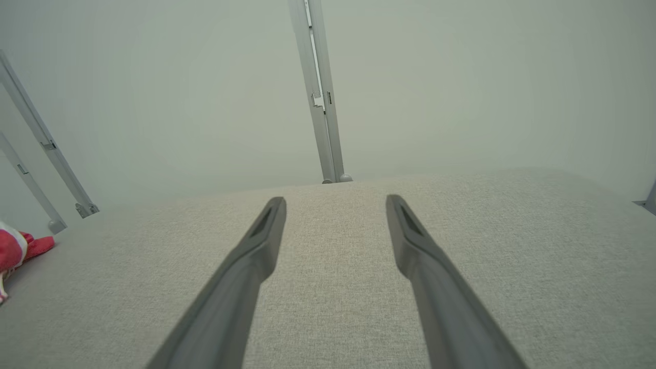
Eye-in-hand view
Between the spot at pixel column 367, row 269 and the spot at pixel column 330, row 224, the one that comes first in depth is the spot at pixel column 367, row 269.
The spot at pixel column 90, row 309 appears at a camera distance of 11.4 inches.
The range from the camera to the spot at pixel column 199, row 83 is 28.5 inches.
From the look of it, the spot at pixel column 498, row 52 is 23.9 inches from the camera.
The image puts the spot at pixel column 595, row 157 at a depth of 26.9 inches.
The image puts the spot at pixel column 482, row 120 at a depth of 26.9 inches.
